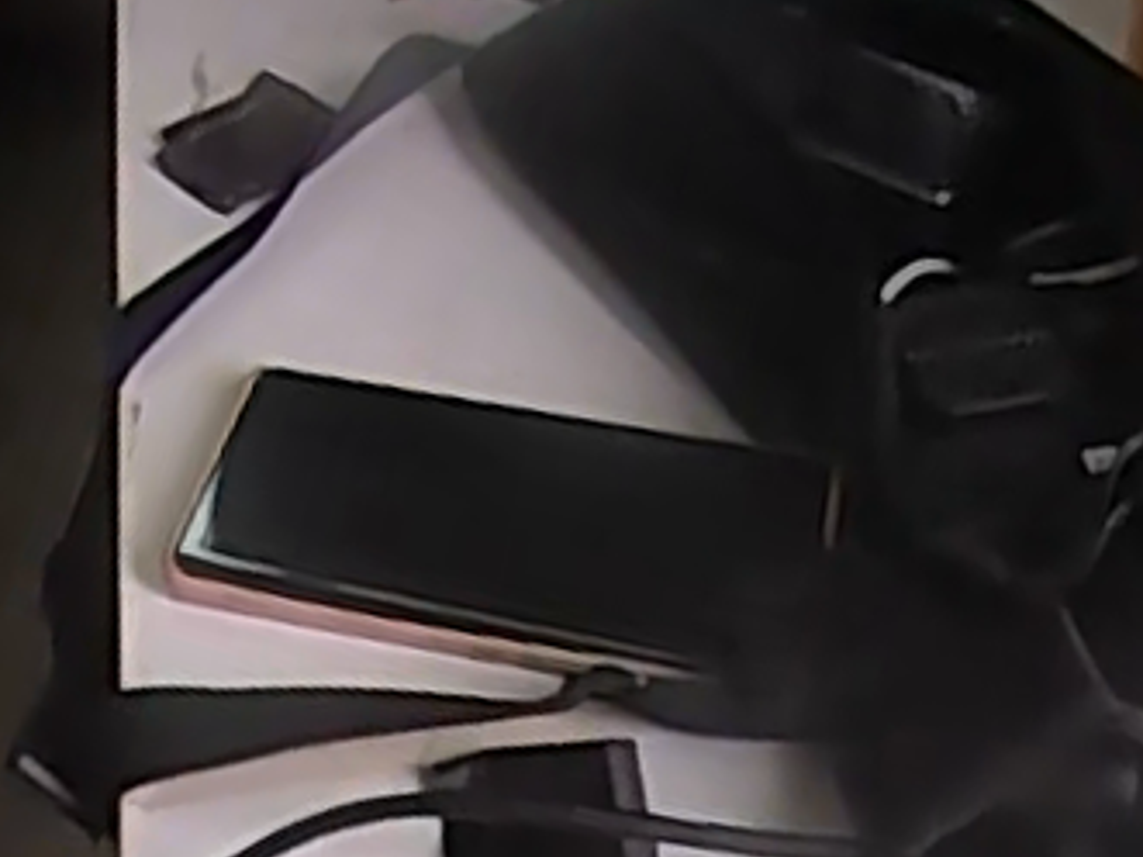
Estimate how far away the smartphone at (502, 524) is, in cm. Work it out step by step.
Edges: (199, 490), (798, 588)
True size across the view ≈ 15.5 cm
Size in pixels = √((798 - 199)² + (588 - 490)²) = 607 px
Focal length ≈ 1980 px
Distance from the camera = focal length × true size / size in pixels = 1980 × 15.5 / 607 = 50.6 cm
